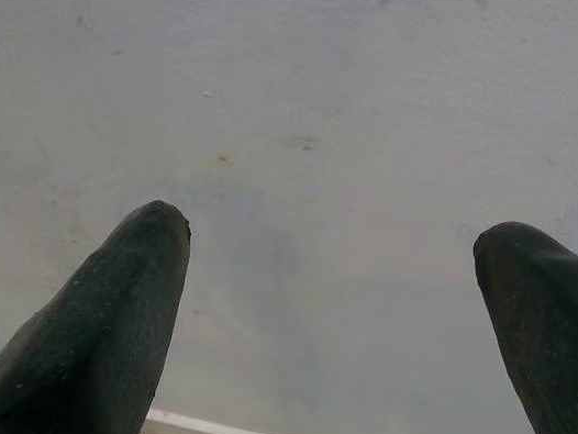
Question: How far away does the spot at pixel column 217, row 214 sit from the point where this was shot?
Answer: Roughly 42 centimetres

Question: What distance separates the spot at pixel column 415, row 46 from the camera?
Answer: Roughly 28 centimetres

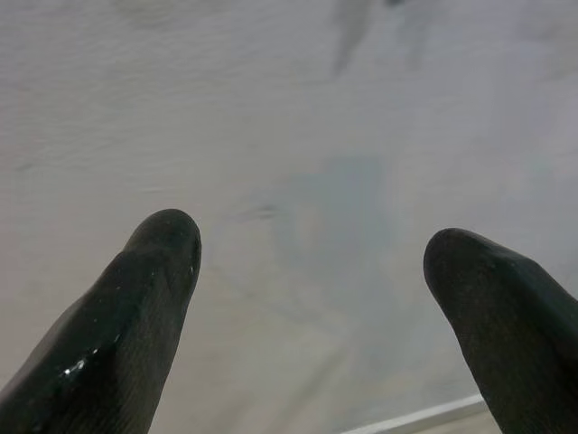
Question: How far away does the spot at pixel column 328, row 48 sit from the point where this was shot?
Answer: Roughly 20 centimetres

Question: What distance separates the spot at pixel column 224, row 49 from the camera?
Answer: Roughly 18 centimetres

